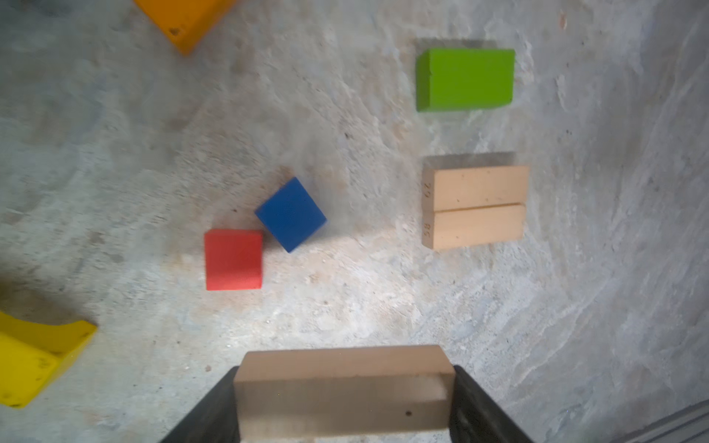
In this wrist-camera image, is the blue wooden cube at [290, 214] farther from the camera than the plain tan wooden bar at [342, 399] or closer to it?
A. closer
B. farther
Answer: B
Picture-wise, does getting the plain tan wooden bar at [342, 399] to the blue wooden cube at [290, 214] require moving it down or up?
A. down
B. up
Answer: B
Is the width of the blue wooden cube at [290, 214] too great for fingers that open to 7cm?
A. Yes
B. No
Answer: B
